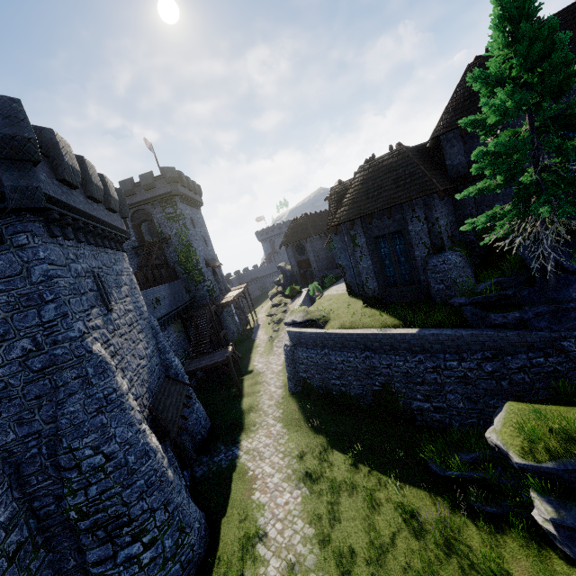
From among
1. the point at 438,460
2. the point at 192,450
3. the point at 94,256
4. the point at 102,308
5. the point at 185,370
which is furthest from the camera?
the point at 185,370

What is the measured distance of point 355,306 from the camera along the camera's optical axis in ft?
67.6

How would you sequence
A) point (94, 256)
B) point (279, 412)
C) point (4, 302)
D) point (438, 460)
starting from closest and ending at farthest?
1. point (4, 302)
2. point (438, 460)
3. point (94, 256)
4. point (279, 412)

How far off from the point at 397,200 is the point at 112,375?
16.0m

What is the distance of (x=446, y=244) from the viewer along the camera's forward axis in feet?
51.9

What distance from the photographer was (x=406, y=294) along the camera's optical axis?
17.9 metres

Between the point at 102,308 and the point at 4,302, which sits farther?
the point at 102,308

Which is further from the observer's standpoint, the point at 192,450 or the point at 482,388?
the point at 192,450

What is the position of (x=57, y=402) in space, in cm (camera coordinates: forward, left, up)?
(951, 762, -379)

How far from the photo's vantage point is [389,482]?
11.8m

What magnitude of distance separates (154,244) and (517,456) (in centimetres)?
3579

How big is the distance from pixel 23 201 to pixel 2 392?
6053 millimetres

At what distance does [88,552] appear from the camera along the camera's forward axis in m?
9.61

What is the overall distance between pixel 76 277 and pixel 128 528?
889cm

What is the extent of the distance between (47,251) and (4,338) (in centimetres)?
300

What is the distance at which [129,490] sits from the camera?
971 centimetres

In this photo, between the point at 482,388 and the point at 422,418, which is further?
the point at 422,418

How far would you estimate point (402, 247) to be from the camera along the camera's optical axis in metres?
17.3

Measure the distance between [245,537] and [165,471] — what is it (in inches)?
161

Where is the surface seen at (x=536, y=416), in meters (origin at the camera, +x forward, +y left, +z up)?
(8.39, -7.25, -3.74)

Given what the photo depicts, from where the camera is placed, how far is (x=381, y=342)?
48.5ft

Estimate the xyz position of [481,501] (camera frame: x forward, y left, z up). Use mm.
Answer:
(9906, -6640, -7352)

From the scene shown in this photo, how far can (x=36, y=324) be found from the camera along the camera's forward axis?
9.24m
